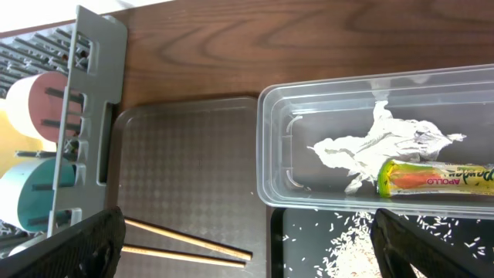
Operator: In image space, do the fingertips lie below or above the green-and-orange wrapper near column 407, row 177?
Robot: below
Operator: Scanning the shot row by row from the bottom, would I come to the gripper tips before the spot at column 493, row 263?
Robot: nope
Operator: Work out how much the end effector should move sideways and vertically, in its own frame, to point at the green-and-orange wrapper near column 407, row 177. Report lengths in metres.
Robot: right: 0.186 m / down: 0.090 m
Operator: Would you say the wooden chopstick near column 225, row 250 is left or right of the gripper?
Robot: left
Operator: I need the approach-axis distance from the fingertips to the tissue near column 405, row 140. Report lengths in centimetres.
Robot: 19.8 cm
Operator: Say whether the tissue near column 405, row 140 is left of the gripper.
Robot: nope
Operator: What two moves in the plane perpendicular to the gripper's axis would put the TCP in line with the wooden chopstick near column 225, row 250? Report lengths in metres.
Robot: left: 0.029 m / down: 0.234 m
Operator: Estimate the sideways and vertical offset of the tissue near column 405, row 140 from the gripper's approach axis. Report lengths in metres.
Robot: right: 0.190 m / down: 0.054 m
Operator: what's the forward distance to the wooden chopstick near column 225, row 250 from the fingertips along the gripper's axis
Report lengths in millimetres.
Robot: 196 mm
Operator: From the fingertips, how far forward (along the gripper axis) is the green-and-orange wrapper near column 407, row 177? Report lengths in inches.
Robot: 6.7 in
